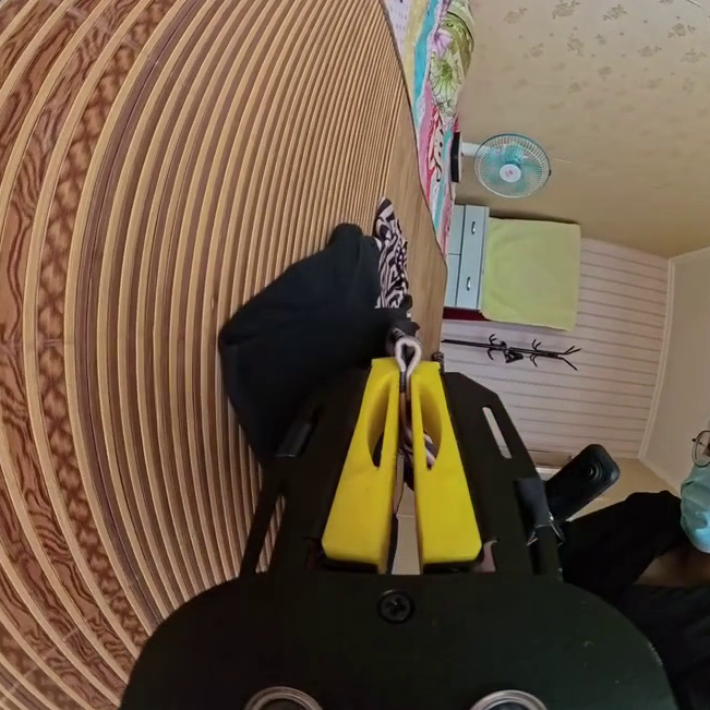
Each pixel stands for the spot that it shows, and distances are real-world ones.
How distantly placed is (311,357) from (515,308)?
116.14 inches

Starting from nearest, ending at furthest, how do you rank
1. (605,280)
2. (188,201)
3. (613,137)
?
(188,201) < (613,137) < (605,280)

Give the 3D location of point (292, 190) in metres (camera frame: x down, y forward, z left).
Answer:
(-0.115, 0.202, 0.047)

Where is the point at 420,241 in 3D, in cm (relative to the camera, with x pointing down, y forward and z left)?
(-32.5, 83.5, -17.8)

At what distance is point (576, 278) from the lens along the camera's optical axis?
2.468 metres

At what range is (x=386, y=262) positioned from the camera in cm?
41.5

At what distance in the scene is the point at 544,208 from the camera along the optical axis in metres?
2.350

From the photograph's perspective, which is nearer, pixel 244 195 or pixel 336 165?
pixel 244 195

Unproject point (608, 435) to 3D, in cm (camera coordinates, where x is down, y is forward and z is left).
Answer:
(95.2, 277.1, -296.6)

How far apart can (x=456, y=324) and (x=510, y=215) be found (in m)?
1.273

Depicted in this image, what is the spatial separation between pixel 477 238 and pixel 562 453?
260.6 centimetres

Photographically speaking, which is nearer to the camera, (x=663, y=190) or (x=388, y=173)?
(x=388, y=173)

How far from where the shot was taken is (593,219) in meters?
2.220

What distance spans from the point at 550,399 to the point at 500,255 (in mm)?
1691

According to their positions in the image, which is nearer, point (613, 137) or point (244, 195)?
point (244, 195)

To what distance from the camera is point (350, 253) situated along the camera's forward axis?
0.262 m

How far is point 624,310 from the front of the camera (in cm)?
261.8

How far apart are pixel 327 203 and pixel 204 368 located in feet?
0.576

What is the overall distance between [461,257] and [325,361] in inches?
107.08

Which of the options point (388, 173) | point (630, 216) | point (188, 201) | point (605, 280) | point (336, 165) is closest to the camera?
point (188, 201)

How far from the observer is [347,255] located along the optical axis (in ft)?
0.847

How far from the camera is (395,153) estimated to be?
16.47 inches

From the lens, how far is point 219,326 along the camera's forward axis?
16.3 centimetres
